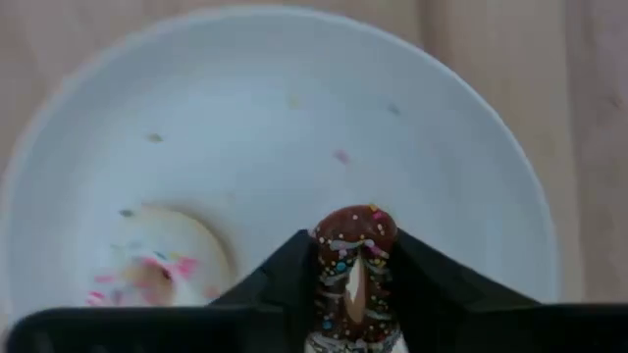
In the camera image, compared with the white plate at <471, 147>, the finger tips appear lower.
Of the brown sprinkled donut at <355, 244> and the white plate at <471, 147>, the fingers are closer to the brown sprinkled donut.
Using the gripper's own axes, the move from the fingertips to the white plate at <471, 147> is 4.1 centimeters to the right, 2.9 centimeters up and 0.6 centimeters forward.
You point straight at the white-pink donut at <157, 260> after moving 6.9 centimeters to the left and 1.3 centimeters down.
